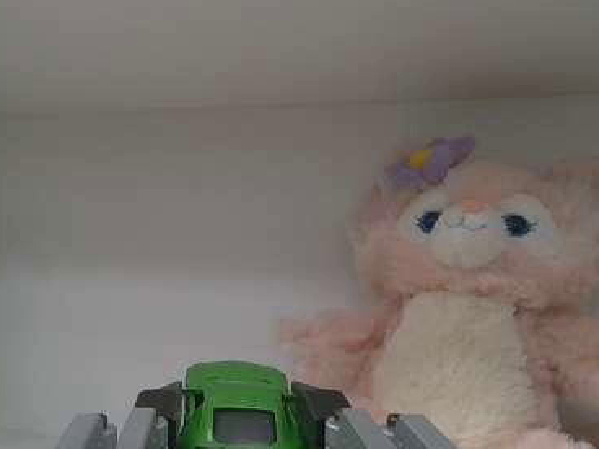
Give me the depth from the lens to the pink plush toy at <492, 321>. 424 mm.
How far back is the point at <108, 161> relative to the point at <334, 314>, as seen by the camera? 146 mm.
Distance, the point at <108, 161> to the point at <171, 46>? 183 mm.
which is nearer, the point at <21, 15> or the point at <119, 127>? The point at <21, 15>.
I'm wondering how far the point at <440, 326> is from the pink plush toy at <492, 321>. 32 mm.
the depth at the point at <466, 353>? 412 mm.
